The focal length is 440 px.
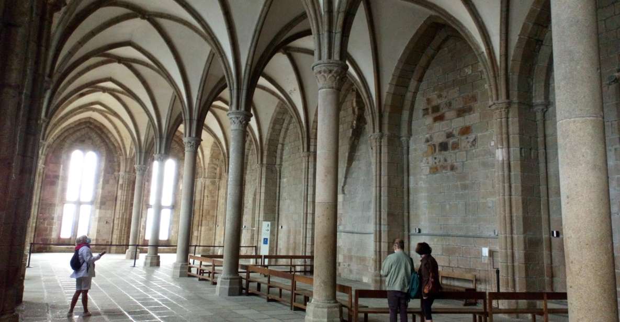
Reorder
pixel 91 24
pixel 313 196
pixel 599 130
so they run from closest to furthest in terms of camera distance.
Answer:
1. pixel 599 130
2. pixel 91 24
3. pixel 313 196

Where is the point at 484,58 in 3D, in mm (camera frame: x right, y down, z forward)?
(3919, -2301, 9898)

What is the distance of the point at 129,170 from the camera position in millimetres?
26578

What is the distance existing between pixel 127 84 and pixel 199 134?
579 cm

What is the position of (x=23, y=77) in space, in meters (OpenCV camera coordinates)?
(-3.05, -0.89, 4.68)

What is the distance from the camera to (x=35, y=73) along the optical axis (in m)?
6.28

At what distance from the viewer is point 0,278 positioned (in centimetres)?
480

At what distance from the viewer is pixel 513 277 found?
9.02 m

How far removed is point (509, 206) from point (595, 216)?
5.89 metres

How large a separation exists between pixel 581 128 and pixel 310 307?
4.78 metres

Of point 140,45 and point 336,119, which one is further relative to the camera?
point 140,45

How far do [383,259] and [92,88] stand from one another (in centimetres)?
1492

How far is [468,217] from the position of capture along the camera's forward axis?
35.8ft

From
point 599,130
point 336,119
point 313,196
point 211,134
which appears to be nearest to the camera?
point 599,130

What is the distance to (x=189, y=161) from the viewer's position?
47.4 ft

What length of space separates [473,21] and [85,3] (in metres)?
9.09

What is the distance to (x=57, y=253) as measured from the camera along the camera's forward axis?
76.7 feet

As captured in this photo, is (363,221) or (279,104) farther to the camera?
(279,104)

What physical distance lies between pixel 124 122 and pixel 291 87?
427 inches

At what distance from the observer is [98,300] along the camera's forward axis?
858cm

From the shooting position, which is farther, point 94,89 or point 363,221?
point 94,89

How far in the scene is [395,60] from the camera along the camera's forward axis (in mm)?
12586

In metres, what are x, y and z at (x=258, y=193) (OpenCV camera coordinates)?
(-2.35, 1.50, 20.17)
